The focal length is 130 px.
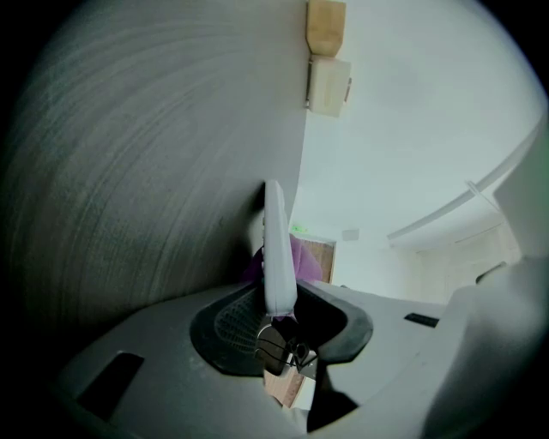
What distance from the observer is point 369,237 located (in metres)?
1.528

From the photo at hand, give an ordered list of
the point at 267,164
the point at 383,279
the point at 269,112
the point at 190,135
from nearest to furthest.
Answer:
the point at 190,135, the point at 269,112, the point at 267,164, the point at 383,279

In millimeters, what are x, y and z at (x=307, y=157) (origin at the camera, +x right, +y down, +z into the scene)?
(192, -385, 774)

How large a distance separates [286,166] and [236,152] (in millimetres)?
235

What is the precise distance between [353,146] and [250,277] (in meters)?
0.803

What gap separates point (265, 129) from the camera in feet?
0.391

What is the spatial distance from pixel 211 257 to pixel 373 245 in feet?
6.774

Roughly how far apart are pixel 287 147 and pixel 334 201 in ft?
3.231

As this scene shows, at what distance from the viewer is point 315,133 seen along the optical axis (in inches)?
24.10

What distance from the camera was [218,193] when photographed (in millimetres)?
76

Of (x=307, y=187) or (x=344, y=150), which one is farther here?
(x=307, y=187)

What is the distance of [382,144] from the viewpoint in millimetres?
522

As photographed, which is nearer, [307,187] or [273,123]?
[273,123]

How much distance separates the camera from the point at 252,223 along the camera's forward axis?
0.510 ft

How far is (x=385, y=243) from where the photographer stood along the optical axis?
4.864 ft

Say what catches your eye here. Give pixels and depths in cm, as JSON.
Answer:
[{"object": "remote", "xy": [278, 244], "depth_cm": 10.0}]

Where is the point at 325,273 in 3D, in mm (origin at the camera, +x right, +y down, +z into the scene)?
(640, 757, 1589)

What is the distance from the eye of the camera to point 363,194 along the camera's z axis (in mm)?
902
